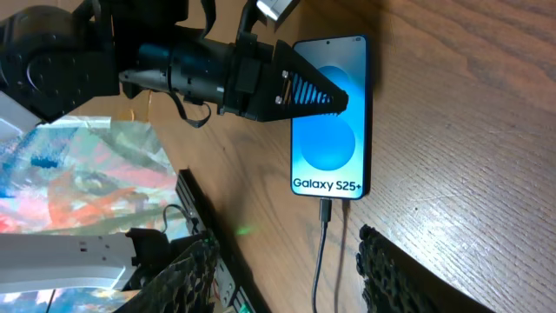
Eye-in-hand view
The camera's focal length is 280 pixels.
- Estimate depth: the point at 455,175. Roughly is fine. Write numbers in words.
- two hundred twelve millimetres
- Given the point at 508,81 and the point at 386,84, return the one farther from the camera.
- the point at 386,84
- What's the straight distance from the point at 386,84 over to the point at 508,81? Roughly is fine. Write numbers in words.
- eighty-eight millimetres
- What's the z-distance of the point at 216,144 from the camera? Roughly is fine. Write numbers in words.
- five hundred twenty millimetres
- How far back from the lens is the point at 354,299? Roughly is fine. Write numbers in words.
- two hundred ninety-one millimetres
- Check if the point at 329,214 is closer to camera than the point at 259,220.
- yes
